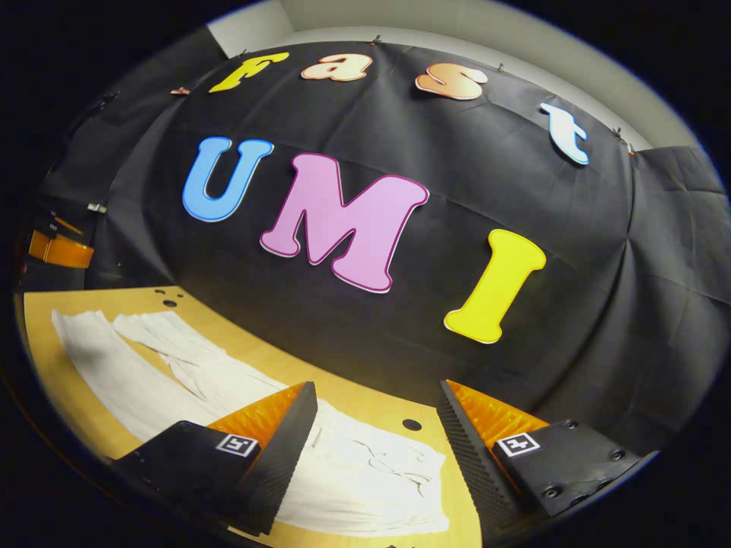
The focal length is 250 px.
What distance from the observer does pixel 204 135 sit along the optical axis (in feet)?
1.816

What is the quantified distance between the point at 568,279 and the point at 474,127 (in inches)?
18.91

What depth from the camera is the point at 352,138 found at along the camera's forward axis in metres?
0.494

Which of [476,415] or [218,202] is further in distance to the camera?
[218,202]

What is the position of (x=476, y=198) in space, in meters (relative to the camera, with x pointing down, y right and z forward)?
(-0.190, 0.241, 0.474)

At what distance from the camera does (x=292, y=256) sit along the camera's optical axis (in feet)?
1.927

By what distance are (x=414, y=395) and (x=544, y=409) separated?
0.392 metres

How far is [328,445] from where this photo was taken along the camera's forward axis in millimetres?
342

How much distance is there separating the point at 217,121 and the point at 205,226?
41.5 cm

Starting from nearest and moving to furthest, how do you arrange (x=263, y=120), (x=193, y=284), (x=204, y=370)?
(x=204, y=370) < (x=263, y=120) < (x=193, y=284)

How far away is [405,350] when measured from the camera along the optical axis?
0.577 metres

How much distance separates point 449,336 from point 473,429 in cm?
50.1

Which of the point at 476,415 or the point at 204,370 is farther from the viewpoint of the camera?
the point at 204,370

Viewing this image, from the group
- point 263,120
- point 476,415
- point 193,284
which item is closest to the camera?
point 476,415

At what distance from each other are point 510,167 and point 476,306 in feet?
1.248

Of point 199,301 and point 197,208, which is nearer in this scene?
point 197,208

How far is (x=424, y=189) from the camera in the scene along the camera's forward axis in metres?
0.489

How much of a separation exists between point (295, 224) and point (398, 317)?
1.156 feet

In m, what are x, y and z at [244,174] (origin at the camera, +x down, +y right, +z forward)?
(-0.308, -0.331, 0.557)

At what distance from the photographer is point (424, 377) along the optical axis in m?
0.581

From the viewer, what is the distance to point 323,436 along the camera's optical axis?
1.186ft

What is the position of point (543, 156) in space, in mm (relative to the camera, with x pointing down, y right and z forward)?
(-334, 433, 415)

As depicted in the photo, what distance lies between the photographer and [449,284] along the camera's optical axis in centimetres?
52.2
